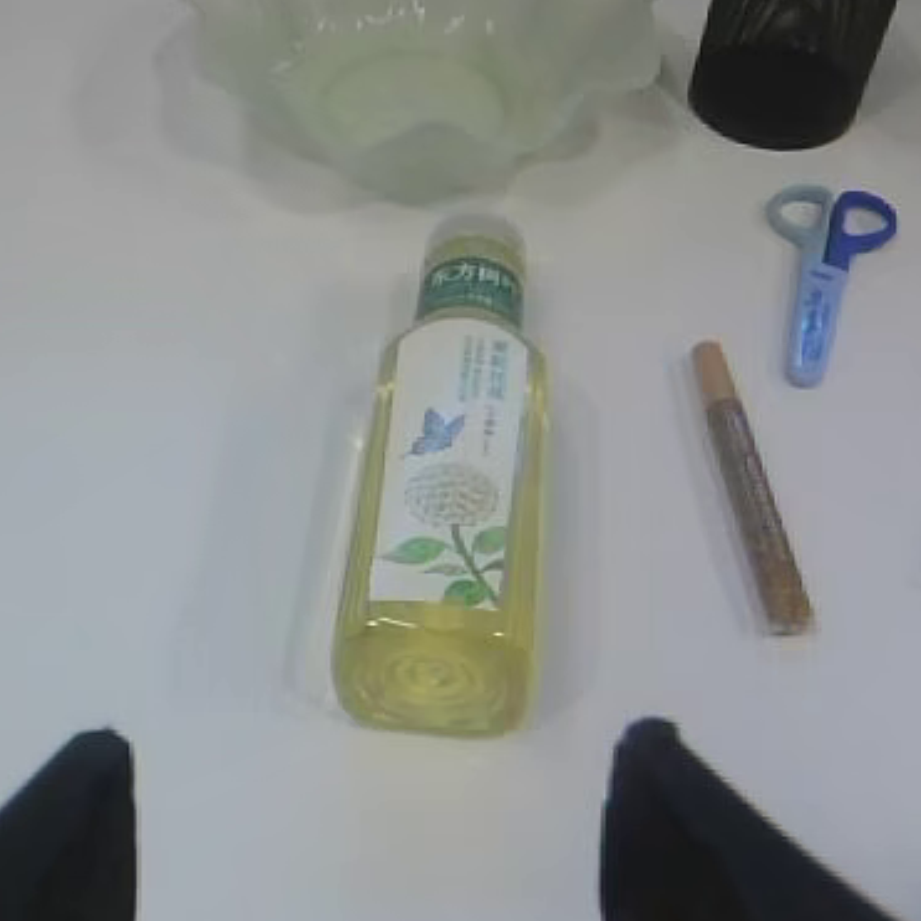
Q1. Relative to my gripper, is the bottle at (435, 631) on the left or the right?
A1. right

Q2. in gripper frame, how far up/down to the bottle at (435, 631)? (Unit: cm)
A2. down 8.7

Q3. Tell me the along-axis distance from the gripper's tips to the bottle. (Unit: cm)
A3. 20.3

